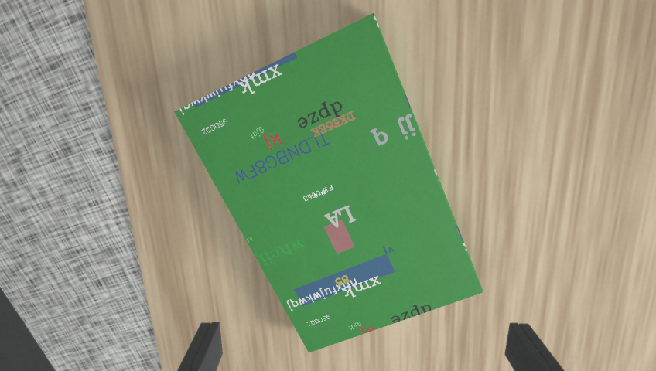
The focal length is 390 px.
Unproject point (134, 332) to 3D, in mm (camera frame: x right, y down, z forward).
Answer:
(-156, 119, 316)

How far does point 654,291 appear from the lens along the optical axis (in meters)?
0.28

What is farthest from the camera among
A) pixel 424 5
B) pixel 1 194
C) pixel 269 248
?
pixel 1 194

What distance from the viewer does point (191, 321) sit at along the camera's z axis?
30.6 cm

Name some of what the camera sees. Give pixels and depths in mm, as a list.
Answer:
- book [334, 187]: 247 mm

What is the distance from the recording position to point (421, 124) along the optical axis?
252mm

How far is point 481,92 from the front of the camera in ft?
0.80

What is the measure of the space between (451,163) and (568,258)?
11.1cm

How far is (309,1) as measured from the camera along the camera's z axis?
0.768ft

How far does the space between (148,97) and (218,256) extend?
0.12 meters

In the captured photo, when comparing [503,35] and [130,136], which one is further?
[130,136]

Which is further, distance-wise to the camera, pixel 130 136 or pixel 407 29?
pixel 130 136

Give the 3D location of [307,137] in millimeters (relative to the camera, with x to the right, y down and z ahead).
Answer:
(-13, -30, 239)

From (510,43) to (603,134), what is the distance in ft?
0.28

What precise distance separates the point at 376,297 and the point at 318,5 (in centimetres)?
19.3

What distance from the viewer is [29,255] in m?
0.30

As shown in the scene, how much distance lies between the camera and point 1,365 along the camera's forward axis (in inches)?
61.24

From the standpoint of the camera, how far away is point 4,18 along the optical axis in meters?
0.25
